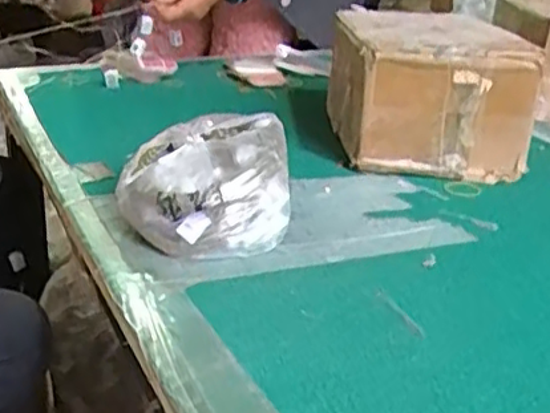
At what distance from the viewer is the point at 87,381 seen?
4.126 ft

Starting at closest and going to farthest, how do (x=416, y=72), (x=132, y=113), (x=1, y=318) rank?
1. (x=1, y=318)
2. (x=416, y=72)
3. (x=132, y=113)

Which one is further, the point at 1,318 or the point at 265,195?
the point at 1,318

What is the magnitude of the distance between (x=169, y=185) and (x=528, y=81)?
0.424 m

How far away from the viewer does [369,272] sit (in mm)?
661

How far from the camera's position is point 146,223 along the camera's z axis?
67.4cm

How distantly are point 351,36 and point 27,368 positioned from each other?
20.41 inches

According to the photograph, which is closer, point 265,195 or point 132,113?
point 265,195

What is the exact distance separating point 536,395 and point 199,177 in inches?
12.78

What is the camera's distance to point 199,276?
64.5cm

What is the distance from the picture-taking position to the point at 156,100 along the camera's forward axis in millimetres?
1145

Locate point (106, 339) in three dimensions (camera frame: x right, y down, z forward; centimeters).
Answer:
(-27.7, 21.9, 123.6)

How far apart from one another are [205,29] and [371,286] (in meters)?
0.896

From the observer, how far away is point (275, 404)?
1.658ft

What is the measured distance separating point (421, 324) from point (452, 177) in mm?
326

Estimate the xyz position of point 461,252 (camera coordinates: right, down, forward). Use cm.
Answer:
(17.0, 4.2, 71.1)

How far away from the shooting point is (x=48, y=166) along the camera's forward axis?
83.3 centimetres

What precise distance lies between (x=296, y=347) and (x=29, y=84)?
76.0 cm

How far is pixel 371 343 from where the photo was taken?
0.564 meters

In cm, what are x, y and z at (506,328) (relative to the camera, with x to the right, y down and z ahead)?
(17.8, 9.4, 60.4)

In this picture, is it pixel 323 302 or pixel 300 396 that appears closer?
pixel 300 396

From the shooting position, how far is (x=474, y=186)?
868 millimetres

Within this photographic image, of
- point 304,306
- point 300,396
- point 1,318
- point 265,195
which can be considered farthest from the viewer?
point 1,318
